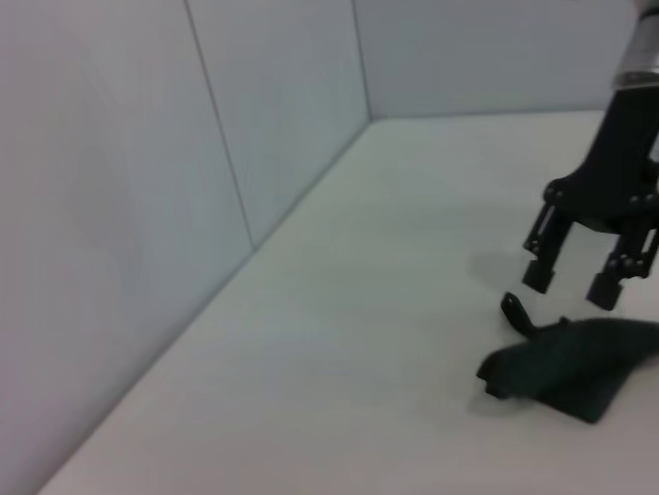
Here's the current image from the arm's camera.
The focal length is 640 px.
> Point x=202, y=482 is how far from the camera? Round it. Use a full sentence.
The image puts point x=202, y=482 at a depth of 44 cm.
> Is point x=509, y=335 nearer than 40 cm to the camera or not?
No
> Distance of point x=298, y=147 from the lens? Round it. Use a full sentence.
Relative to the camera, point x=298, y=147 sits at a depth of 79 cm.
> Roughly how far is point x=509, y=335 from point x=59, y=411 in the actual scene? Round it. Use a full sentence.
Going straight from point x=509, y=335 to point x=59, y=411 covers 35 cm.
